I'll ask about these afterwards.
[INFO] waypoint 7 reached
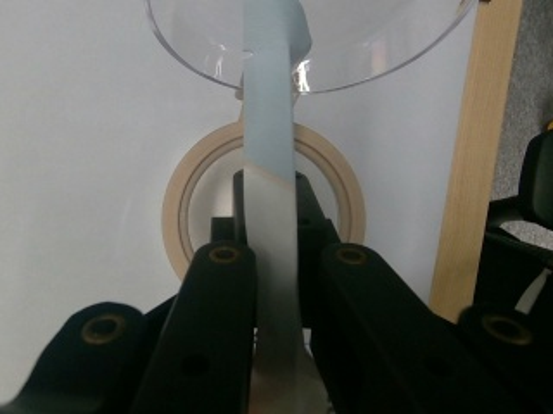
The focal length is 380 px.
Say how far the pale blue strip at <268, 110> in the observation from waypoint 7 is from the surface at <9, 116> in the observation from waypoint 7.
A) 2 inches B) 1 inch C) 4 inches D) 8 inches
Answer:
D)
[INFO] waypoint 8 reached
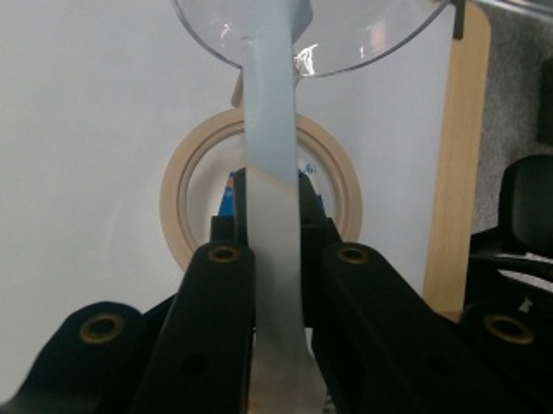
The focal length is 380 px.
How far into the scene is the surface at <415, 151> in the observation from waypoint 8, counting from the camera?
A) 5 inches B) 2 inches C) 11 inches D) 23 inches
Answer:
C)
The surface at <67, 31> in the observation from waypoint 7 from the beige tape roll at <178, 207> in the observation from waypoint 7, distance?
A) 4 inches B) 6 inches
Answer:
B)
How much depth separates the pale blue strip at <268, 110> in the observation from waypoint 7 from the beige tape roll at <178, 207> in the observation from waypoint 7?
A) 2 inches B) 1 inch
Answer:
A)
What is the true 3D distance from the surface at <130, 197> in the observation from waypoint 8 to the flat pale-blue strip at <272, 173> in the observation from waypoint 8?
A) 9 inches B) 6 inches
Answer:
B)
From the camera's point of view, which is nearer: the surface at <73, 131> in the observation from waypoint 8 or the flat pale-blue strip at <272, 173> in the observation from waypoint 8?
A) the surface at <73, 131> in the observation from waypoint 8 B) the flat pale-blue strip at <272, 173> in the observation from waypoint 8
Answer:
B)
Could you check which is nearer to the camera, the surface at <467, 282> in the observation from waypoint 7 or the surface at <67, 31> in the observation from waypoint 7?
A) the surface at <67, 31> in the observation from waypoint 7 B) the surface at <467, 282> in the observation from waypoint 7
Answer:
A)
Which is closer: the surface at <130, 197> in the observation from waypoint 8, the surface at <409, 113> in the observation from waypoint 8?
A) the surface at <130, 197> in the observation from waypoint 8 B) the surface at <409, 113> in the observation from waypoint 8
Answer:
A)
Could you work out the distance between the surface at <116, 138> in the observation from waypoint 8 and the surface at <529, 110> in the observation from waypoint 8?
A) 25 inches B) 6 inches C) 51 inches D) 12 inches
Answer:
C)
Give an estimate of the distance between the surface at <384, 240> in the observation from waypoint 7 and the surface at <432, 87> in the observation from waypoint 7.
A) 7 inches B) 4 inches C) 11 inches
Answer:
B)
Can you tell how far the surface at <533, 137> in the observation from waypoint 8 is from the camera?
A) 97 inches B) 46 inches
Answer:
B)
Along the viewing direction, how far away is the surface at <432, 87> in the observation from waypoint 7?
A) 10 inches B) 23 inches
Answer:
A)
